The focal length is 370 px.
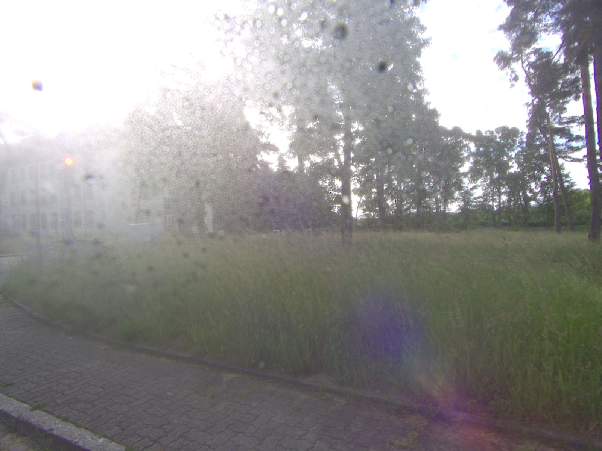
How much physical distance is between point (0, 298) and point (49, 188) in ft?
186

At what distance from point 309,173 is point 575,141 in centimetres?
4179

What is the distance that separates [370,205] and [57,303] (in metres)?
47.4

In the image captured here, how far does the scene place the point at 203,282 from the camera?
510cm

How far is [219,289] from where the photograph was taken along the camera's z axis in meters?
5.10

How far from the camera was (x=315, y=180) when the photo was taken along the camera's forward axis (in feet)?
64.4

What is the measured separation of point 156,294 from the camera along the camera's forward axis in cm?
527

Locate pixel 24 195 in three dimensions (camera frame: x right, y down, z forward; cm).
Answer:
(-4323, -456, 5994)

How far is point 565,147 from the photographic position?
1748 inches

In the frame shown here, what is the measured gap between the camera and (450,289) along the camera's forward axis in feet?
11.6

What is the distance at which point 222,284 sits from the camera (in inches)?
184

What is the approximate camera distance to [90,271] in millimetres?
7032

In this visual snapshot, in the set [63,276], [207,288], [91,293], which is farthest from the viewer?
[63,276]

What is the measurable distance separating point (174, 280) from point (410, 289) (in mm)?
3216

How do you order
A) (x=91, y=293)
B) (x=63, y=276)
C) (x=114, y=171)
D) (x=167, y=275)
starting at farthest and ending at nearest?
(x=114, y=171) → (x=63, y=276) → (x=91, y=293) → (x=167, y=275)

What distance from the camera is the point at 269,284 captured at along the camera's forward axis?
4138 millimetres

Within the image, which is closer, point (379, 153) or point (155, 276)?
point (155, 276)

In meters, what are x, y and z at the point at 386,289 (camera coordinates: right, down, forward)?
(0.99, 0.71, 4.23)

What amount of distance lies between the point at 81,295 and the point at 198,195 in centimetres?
2108

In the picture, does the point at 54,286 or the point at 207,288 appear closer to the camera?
the point at 207,288

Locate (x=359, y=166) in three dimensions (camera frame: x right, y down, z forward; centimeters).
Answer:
(326, -314, 2035)

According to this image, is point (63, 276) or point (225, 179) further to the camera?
point (225, 179)

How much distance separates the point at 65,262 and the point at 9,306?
1203 millimetres
